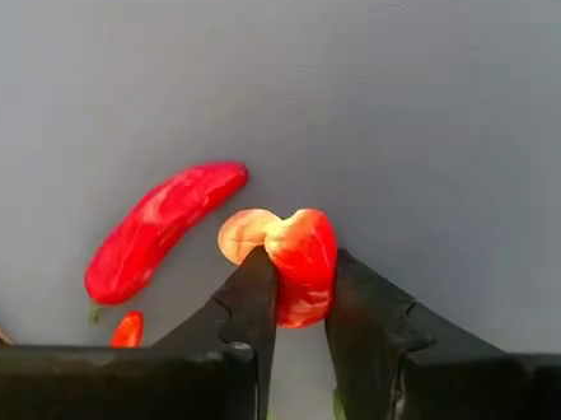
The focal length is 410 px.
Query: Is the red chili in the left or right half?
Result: left
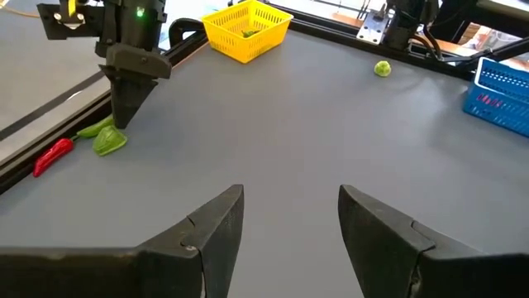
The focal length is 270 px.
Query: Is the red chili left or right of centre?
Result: left
